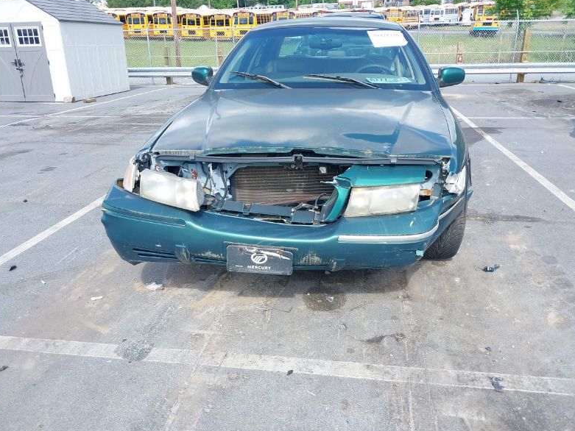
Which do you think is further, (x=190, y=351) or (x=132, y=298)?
(x=132, y=298)

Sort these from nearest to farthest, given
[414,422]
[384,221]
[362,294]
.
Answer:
1. [414,422]
2. [384,221]
3. [362,294]

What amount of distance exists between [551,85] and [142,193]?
51.5ft

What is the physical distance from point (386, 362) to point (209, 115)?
2009 millimetres

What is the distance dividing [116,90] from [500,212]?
14635 millimetres

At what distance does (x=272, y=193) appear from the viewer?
10.0 ft

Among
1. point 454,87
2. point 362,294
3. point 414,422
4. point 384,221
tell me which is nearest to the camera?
point 414,422

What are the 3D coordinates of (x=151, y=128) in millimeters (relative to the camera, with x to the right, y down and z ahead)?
(-2621, -1678, 9612)

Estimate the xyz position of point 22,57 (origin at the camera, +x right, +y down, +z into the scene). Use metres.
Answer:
(-7.54, -4.49, 14.26)

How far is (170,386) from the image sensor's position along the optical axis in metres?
2.53

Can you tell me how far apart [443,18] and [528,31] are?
1304 inches

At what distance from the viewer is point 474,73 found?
16.2 meters

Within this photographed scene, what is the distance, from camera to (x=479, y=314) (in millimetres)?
3110

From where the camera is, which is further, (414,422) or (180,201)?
(180,201)

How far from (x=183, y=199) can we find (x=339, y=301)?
3.98ft

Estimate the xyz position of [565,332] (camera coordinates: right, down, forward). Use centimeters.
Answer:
(163, 68, 290)

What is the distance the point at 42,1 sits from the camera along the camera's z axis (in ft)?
46.2

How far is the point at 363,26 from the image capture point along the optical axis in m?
4.54

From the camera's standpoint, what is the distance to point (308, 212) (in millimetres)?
2902

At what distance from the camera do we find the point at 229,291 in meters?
3.43

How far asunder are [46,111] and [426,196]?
1226 centimetres

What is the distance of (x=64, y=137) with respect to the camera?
9.01 m

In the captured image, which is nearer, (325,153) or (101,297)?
(325,153)
